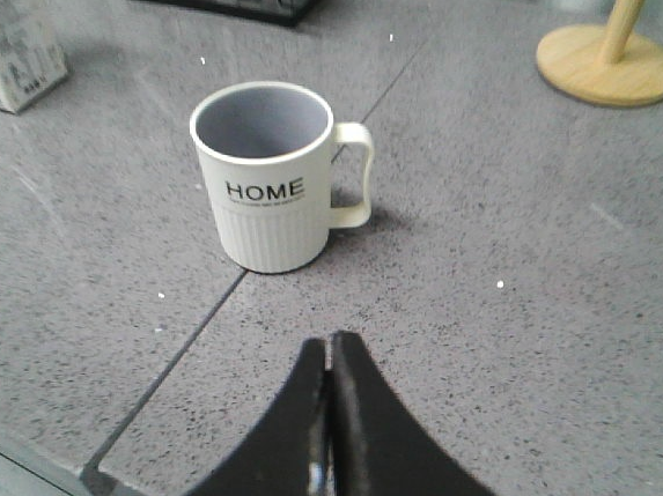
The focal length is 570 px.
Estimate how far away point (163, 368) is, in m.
0.33
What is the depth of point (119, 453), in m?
0.29
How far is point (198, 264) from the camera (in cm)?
38.1
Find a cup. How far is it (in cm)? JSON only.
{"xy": [266, 137], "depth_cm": 37.1}
